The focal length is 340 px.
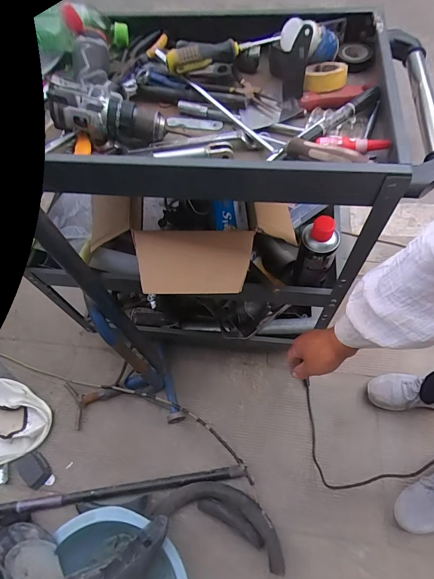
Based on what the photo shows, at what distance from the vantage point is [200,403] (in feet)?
3.21

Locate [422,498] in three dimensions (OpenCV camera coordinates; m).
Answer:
(0.478, 0.485, 0.796)

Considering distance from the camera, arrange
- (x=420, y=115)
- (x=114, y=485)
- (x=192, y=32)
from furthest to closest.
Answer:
(x=114, y=485), (x=192, y=32), (x=420, y=115)

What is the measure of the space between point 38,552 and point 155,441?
0.34 metres

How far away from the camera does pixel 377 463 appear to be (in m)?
0.87

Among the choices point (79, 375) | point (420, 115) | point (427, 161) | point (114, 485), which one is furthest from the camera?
point (79, 375)

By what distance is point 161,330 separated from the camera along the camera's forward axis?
979mm

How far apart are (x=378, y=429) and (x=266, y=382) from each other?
1.034ft

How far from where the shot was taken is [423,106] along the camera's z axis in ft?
1.69

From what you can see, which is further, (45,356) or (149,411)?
(45,356)

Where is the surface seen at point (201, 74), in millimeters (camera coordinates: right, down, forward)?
(-25, -345, 549)

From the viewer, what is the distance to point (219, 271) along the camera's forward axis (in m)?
0.58

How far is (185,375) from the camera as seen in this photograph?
1008mm

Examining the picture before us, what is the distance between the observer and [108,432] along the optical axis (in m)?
0.97

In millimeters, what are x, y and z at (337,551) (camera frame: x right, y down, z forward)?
(287, 623, 815)

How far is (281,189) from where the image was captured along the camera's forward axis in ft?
1.41

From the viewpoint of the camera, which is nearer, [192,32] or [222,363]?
[192,32]

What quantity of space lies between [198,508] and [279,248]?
0.69 meters

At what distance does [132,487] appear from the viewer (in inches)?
35.08

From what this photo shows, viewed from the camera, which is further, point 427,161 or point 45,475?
point 45,475

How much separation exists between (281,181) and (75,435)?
3.012 ft

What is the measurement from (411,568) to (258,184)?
94.9cm

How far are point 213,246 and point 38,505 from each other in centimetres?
83.9
